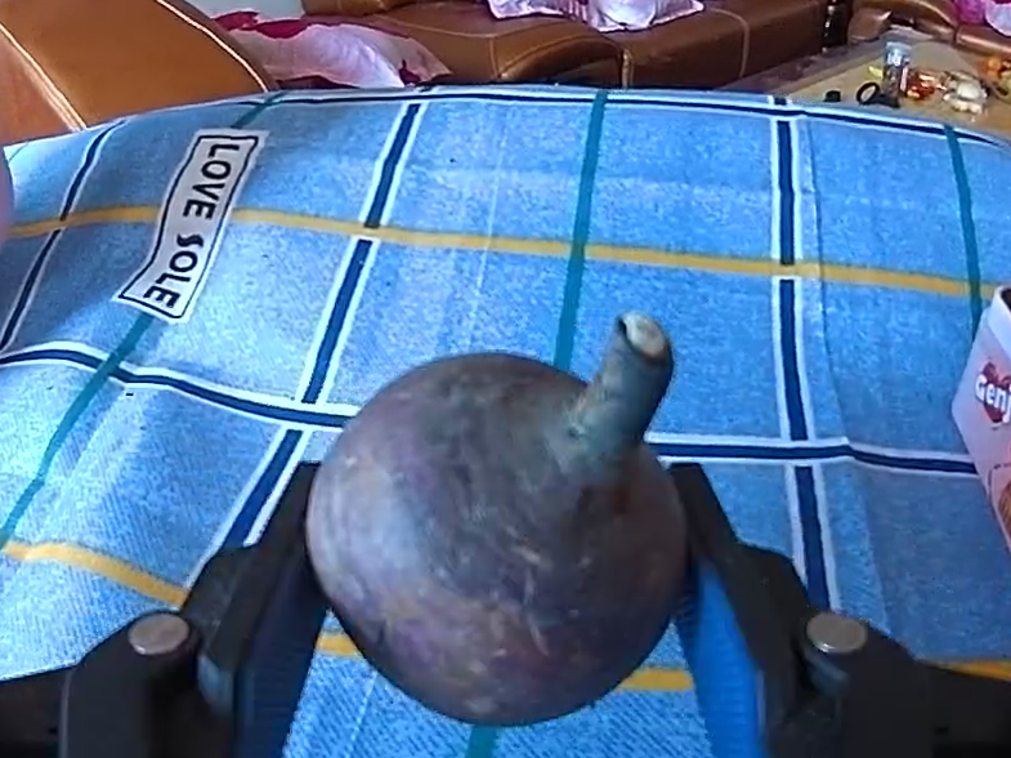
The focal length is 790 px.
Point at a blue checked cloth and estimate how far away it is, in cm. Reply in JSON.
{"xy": [779, 246], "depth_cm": 28.1}
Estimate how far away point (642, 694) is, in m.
0.16
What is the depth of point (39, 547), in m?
0.19
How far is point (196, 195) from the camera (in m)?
0.32
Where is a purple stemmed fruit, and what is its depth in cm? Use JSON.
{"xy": [493, 531], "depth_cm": 8.1}
